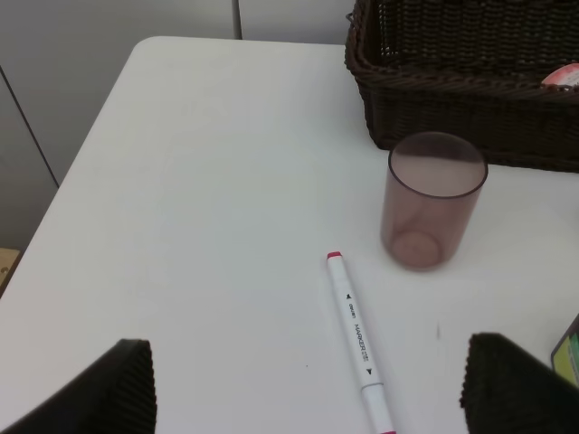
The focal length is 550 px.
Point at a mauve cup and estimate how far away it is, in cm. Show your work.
Pixel: (437, 174)
Edges: (399, 261), (450, 135)
Apparent size = sqrt((450 - 399)^2 + (261 - 135)^2) = 136 px
Actual size: about 9.7 cm
Depth = focal length * actual size / apparent size = 550 * 9.7 / 136 = 39.2 cm
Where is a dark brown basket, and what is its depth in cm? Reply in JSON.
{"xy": [455, 67], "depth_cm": 57.8}
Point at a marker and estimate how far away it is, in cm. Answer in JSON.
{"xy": [348, 311], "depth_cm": 37.2}
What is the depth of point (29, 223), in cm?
101.5
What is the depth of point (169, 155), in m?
0.49
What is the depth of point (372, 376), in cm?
34.0
